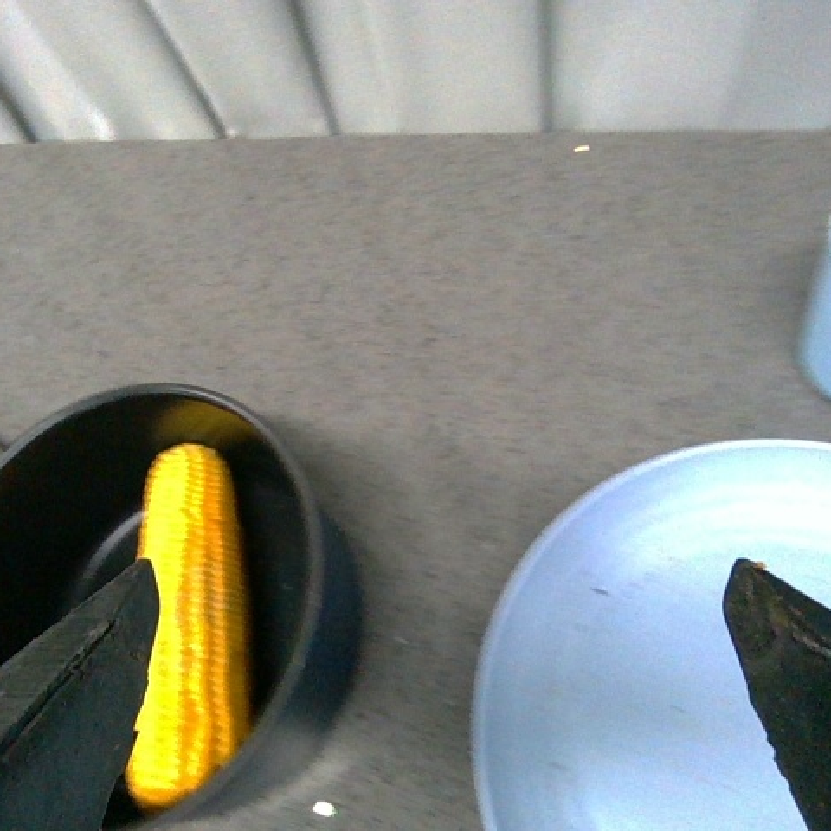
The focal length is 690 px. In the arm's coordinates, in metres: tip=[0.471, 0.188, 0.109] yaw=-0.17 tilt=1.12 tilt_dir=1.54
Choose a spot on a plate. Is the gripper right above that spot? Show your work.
Plate: pixel (617, 719)
Going straight down, the gripper lands at: (523, 756)
Gap right in the image ≈ 0.035 m
Gap up in the image ≈ 0.013 m
Image right, in the arm's axes = (cos(yaw), sin(yaw)) = (cos(-0.17), sin(-0.17)) = (0.986, -0.169)
Image up, in the arm's axes = (-sin(yaw), cos(yaw)) = (0.169, 0.986)
Move = gap right · image right + gap up · image up = 0.035 · (0.986, -0.169) + 0.013 · (0.169, 0.986) = (0.037, 0.007) m
Goal = tip + move = (0.471, 0.188) + (0.037, 0.007) = (0.508, 0.195) m
Length of the move = √(0.037² + 0.007²) = 0.038 m
Lined up (within 0.02 m)? 0.038 ≥ 0.02, so no
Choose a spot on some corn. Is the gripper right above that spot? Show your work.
Corn: pixel (193, 717)
Going straight down, the gripper lands at: (523, 756)
Gap right in the image ≈ -0.112 m
Gap up in the image ≈ 0.009 m
Image right, in the arm's axes = (cos(yaw), sin(yaw)) = (cos(-0.17), sin(-0.17)) = (0.986, -0.169)
Image up, in the arm's axes = (-sin(yaw), cos(yaw)) = (0.169, 0.986)
Move = gap right · image right + gap up · image up = -0.112 · (0.986, -0.169) + 0.009 · (0.169, 0.986) = (-0.109, 0.028) m
Goal = tip + move = (0.471, 0.188) + (-0.109, 0.028) = (0.362, 0.216) m
Length of the move = √((-0.109)² + 0.028²) = 0.113 m
Lined up (within 0.02 m)? 0.113 ≥ 0.02, so no
